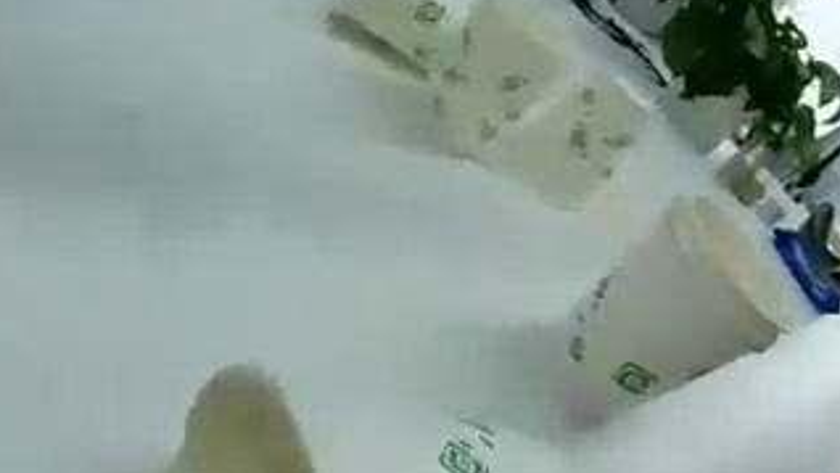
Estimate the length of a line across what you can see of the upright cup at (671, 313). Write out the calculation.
Real size ≈ 5.9 cm
Opposite edges: (639, 242), (699, 374)
Size in pixels = √((699 - 639)² + (374 - 242)²) = 145 px
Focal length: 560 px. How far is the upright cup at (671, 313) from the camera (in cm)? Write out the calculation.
Distance = focal length × real size / size in pixels = 560 × 5.9 / 145 = 22.8 cm
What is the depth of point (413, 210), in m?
0.261
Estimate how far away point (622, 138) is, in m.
0.349
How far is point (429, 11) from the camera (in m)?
0.317
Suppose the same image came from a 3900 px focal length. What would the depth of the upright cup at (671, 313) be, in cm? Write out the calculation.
Distance = focal length × real size / size in pixels = 3900 × 5.9 / 145 = 158.7 cm
